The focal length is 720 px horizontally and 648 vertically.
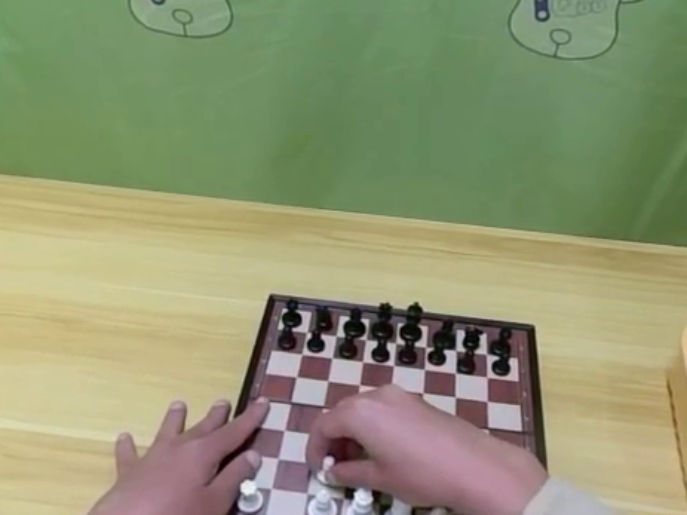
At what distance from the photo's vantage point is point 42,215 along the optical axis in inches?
28.66

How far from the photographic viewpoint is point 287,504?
508mm

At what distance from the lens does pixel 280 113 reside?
677 millimetres

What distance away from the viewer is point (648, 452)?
0.57 metres

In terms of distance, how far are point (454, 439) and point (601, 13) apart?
1.261 feet

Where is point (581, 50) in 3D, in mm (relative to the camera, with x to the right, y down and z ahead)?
(199, -192, 592)

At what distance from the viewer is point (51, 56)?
651mm

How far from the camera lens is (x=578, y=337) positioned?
65.9 cm

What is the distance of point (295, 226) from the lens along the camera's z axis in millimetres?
747

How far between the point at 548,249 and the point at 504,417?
253 millimetres

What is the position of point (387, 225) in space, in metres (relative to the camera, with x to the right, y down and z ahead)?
(0.047, -0.039, 0.760)

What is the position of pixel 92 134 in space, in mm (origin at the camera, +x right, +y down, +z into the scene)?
(-255, -140, 722)

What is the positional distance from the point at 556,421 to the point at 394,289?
199 millimetres

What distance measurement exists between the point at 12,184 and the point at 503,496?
0.61m

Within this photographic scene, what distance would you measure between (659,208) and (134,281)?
0.53 metres

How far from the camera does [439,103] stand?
0.65 m

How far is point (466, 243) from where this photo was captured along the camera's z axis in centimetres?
75.3

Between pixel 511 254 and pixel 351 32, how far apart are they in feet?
1.00
